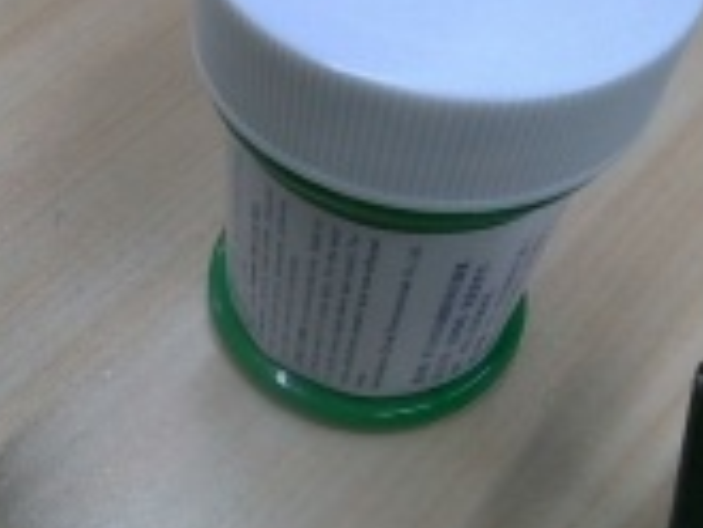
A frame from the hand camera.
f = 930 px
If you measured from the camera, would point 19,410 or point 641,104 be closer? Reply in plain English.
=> Point 19,410 and point 641,104 differ in depth, and the closer of them is point 641,104.
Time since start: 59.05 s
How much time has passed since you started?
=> 59.05 s
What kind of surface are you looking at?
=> It's a light-coloured surface with a wood-grain look.
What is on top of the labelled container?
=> A ribbed white lid
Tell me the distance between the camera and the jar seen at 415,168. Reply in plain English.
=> The distance between the lens and the jar seen at 415,168 is 71 mm.
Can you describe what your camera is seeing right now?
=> I see a green container with a ribbed white lid standing upright, viewed from above at an angle. A pale label covered in small, blurry print wraps around its side. It stands on a light wood-grain surface, and part of a dark object shows at the right edge.
